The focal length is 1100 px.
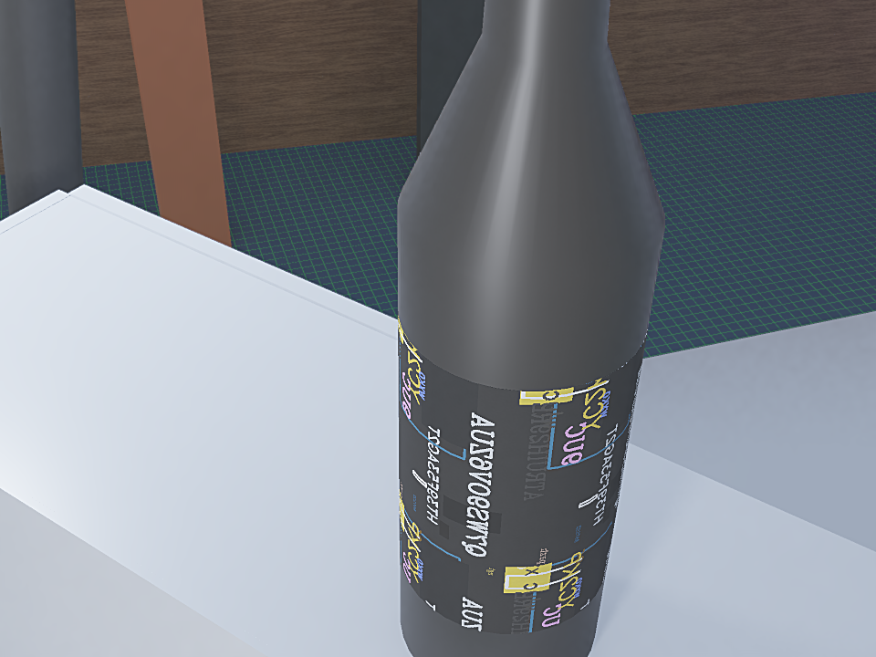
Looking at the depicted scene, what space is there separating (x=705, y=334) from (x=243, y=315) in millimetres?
2388

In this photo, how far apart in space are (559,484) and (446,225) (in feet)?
0.302

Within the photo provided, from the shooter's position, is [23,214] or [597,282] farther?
[23,214]

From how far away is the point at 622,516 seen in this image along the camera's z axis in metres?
0.471

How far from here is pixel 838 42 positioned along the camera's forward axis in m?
3.780

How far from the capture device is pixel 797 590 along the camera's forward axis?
1.448 feet

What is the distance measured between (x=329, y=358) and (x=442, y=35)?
8.564 ft

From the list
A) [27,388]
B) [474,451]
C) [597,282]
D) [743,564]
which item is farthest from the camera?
[27,388]

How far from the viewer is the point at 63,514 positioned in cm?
46.7

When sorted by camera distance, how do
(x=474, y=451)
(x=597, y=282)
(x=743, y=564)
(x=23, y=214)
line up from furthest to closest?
(x=23, y=214), (x=743, y=564), (x=474, y=451), (x=597, y=282)

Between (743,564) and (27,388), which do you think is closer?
(743,564)

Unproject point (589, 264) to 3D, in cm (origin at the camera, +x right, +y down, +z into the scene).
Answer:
(3.9, -1.7, 28.5)

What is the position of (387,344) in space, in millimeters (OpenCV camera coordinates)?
(-26, 8, 559)

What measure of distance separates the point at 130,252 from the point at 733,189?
3.005m

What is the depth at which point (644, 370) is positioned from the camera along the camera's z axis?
1.347 metres

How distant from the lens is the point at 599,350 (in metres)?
0.304

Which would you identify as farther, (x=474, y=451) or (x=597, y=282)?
(x=474, y=451)

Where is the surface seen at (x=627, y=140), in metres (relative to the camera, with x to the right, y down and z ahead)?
(0.049, -0.049, 0.287)

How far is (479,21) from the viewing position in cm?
303.8

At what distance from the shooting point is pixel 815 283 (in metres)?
3.015

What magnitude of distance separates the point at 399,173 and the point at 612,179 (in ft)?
10.462

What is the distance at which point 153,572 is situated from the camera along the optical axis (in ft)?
1.454

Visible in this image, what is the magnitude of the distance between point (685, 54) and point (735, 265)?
0.952 metres
